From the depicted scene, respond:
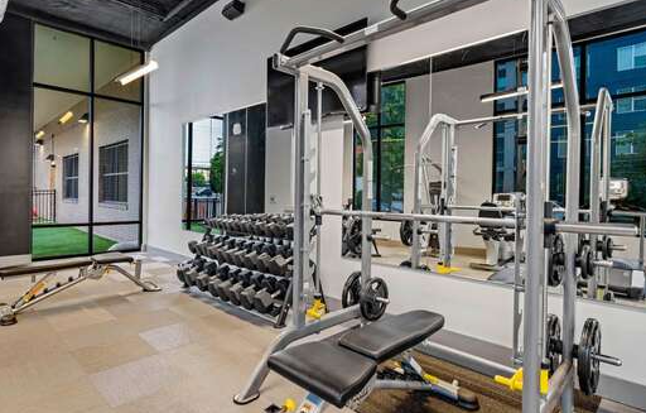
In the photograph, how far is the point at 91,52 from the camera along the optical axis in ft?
21.8

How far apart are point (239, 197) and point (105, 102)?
3.60 metres

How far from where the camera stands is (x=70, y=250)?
24.7 ft

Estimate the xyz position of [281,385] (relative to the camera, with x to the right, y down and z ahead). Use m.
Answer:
(-0.23, 1.03, 2.23)

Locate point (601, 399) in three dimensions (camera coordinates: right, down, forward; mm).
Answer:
(1505, 1044, 2072)

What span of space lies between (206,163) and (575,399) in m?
5.02

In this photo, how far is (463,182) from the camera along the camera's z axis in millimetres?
3178

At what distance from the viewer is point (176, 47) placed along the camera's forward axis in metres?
6.40

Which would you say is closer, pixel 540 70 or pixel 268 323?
pixel 540 70

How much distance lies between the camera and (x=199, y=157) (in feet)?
19.1

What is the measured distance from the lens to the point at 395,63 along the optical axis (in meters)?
3.18

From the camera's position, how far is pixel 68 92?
638 cm

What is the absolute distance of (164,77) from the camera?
6.72 metres

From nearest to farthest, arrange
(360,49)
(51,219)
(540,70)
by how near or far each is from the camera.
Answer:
(540,70) → (360,49) → (51,219)

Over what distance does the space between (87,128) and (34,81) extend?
112cm

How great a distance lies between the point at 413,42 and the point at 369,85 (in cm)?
50

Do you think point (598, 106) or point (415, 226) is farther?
point (415, 226)

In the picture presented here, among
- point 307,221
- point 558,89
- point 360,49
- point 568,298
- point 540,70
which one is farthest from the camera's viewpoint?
point 360,49

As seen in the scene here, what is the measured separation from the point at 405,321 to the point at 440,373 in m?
0.77

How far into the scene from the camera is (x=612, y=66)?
2570 mm

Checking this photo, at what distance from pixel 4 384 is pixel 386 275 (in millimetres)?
2550

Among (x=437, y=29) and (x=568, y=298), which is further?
(x=437, y=29)

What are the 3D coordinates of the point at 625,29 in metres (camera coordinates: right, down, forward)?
(1.85, -1.08, 2.38)
